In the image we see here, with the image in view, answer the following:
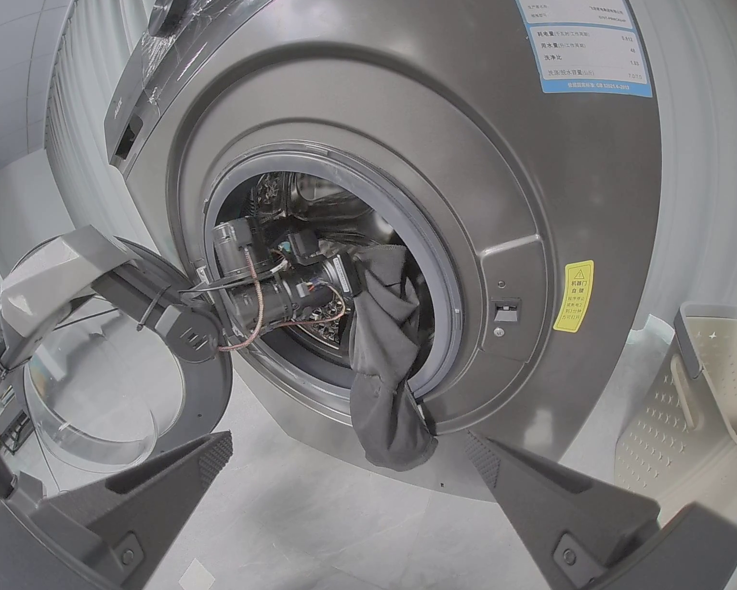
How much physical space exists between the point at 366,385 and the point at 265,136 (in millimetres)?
279

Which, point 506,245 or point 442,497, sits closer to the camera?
point 506,245

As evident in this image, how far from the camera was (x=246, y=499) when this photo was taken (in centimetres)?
47.2

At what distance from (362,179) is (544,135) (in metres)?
0.113

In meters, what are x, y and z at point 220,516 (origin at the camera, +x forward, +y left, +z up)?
(0.426, 0.362, -0.565)

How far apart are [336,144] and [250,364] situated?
1.339 feet

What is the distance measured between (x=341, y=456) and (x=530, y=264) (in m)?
0.569

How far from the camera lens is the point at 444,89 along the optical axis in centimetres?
11.3

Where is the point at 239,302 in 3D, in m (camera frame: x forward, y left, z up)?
(0.230, 0.128, -0.007)

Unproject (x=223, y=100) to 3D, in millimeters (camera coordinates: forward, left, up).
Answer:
(158, 117, 167)

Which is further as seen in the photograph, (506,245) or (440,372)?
(440,372)

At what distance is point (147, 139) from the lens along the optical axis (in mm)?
203

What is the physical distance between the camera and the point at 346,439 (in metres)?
0.434

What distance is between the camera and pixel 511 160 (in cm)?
12.1

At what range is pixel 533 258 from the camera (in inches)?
5.76

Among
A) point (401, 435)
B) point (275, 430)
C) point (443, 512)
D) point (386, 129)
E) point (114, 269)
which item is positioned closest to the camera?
point (386, 129)

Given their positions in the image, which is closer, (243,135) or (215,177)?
(243,135)

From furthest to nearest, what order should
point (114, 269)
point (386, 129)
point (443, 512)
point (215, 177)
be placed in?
point (443, 512), point (215, 177), point (114, 269), point (386, 129)

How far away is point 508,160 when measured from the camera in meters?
0.122

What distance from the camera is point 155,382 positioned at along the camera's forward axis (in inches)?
11.97

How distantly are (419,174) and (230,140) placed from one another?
0.557ft

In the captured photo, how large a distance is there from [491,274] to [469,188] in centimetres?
6.1

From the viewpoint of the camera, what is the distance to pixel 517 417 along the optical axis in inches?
8.74
